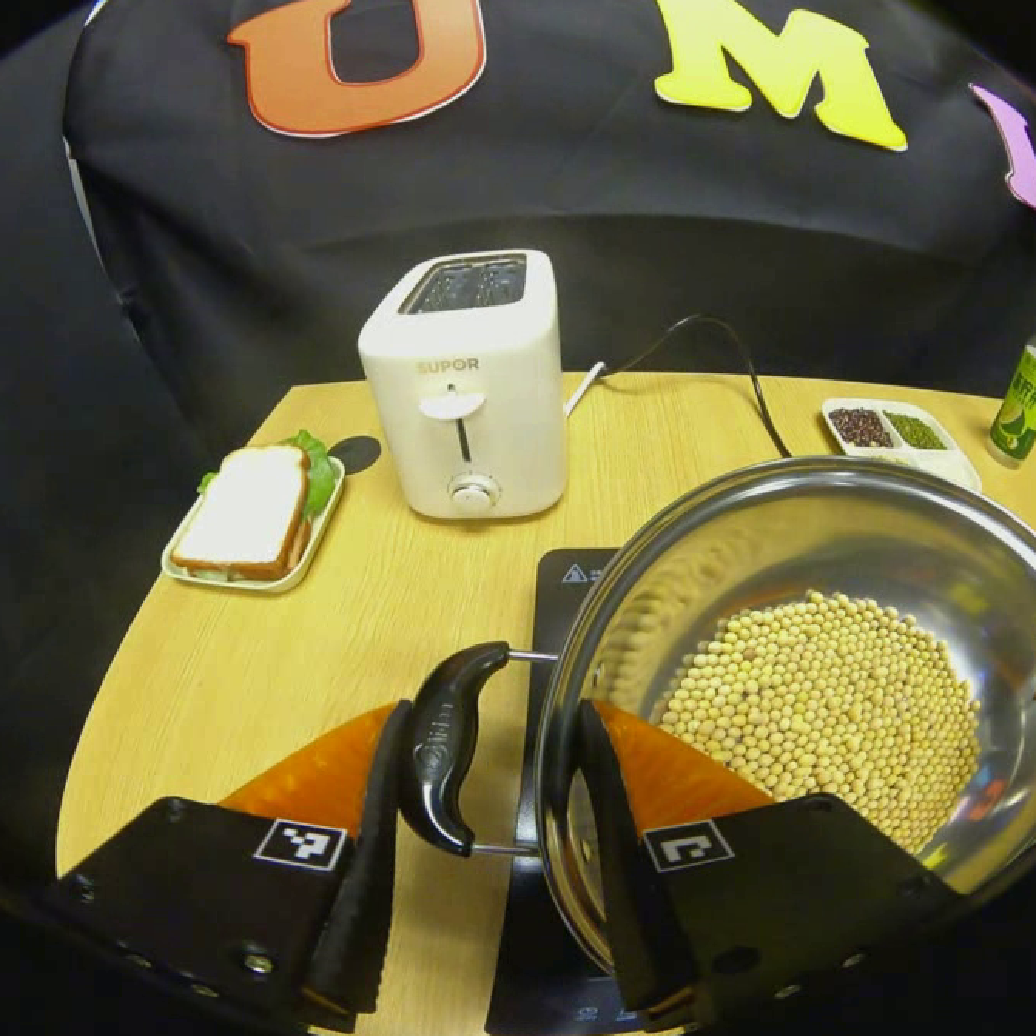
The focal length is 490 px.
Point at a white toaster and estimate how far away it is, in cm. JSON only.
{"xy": [461, 335], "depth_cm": 26.0}
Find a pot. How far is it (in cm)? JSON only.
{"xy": [831, 524], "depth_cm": 19.7}
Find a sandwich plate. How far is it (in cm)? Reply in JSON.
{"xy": [236, 586], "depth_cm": 30.5}
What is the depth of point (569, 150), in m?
0.388
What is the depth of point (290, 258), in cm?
46.9
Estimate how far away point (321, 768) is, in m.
0.097
